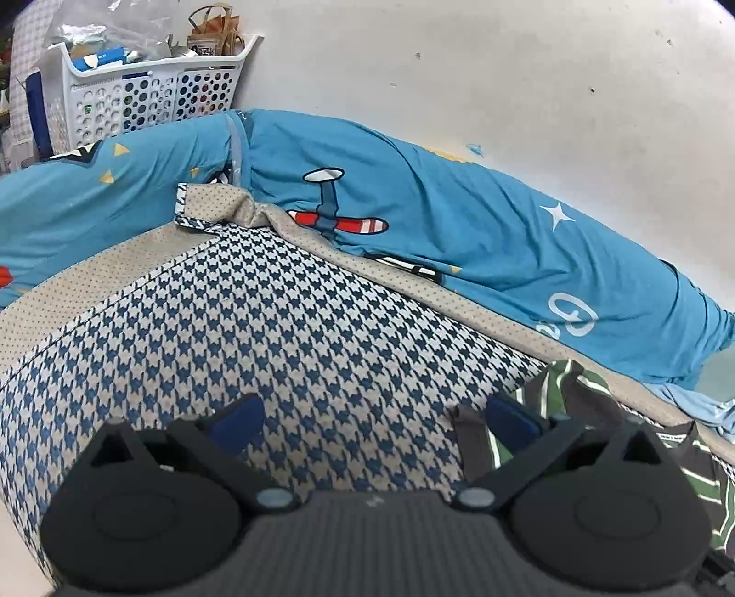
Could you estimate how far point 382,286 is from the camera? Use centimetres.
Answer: Along the camera's viewing axis, point 382,286 is 45.8 cm out.
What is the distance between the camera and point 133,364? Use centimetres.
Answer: Point 133,364 is at a depth of 27.4 cm.
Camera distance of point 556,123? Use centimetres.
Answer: Point 556,123 has a depth from the camera of 38.2 cm.
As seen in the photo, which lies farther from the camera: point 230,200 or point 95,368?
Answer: Out of point 230,200 and point 95,368, the one further from the camera is point 230,200.
